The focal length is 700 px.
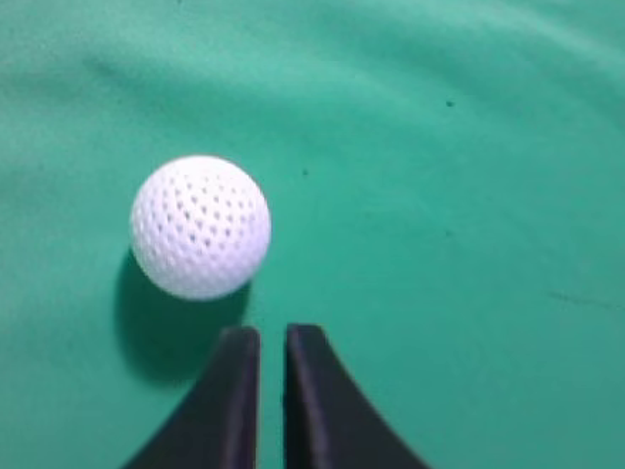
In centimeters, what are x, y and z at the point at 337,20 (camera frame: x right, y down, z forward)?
(0.8, -7.1, 23.0)

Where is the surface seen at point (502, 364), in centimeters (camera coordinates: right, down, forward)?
(6.1, 4.2, 23.4)

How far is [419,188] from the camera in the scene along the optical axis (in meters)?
0.232

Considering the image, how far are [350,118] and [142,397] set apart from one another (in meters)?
0.110

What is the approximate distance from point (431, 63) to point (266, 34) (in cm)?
5.6

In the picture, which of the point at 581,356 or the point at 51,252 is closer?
the point at 51,252

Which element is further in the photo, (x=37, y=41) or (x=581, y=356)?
(x=581, y=356)

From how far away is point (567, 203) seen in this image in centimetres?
24.0

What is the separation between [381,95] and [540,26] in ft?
0.198

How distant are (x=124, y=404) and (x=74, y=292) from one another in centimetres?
3.8

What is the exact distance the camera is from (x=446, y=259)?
0.233 m

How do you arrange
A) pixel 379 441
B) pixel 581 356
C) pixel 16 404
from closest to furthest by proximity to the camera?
pixel 379 441
pixel 16 404
pixel 581 356

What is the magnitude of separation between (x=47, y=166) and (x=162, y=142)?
0.037 meters

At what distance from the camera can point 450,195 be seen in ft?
0.767

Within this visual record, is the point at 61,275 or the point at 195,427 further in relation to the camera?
the point at 61,275

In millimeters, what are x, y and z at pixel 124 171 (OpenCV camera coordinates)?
(-60, -20, 218)

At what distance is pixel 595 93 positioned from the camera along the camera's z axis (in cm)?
24.3

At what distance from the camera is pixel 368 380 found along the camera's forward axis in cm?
22.8

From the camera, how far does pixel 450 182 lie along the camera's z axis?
0.234 metres

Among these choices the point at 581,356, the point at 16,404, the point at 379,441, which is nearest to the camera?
the point at 379,441

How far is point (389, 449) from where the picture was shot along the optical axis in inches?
3.27

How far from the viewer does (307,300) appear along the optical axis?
0.225 m

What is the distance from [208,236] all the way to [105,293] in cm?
5.3
